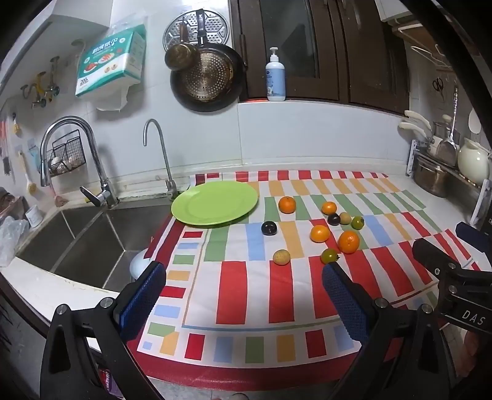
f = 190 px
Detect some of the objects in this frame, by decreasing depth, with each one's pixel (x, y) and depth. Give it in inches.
- silver faucet: [171, 184], 21.5 in
- green plate: [211, 203], 19.1 in
- black frying pan: [216, 80], 17.2 in
- orange tangerine: [287, 205], 16.3 in
- orange tangerine: [328, 208], 15.6 in
- green tomato: [358, 222], 13.4 in
- orange tangerine: [319, 233], 12.7 in
- orange tangerine: [348, 242], 11.2 in
- green tomato: [329, 255], 10.8 in

